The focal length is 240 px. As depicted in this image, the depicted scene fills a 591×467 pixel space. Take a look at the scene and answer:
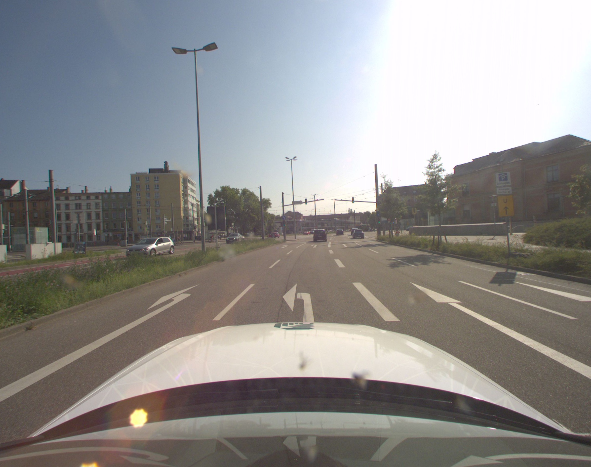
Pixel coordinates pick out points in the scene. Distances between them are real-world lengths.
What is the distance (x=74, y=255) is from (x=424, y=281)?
22711mm

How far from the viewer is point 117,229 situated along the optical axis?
256ft

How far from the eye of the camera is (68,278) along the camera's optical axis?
636 centimetres

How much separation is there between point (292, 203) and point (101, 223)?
75.2 meters

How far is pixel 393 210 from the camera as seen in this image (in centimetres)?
2710

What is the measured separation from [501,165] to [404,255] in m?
40.8

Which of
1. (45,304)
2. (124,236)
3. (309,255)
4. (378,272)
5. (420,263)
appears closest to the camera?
(45,304)

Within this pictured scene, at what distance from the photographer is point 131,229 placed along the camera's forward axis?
258 feet

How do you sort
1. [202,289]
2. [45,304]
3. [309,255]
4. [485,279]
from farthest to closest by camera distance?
[309,255], [485,279], [202,289], [45,304]

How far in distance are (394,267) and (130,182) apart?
92011 mm

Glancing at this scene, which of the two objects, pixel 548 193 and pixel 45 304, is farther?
pixel 548 193

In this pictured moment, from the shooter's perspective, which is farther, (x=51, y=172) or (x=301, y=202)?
(x=301, y=202)

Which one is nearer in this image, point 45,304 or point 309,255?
point 45,304

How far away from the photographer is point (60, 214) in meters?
75.5

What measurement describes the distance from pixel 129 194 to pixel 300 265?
88.4 metres

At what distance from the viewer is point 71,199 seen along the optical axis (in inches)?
2986

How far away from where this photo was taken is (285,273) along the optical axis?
8842 millimetres

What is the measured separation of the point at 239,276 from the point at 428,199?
1372 cm

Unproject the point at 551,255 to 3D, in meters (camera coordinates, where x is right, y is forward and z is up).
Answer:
(8.25, 7.94, -0.69)

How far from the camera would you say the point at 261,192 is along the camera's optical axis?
29.8m

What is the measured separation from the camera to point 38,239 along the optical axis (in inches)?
1661

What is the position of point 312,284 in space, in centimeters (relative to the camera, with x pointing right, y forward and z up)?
(49, 700, -144)

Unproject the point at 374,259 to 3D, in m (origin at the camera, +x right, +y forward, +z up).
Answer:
(4.04, 12.46, -1.34)
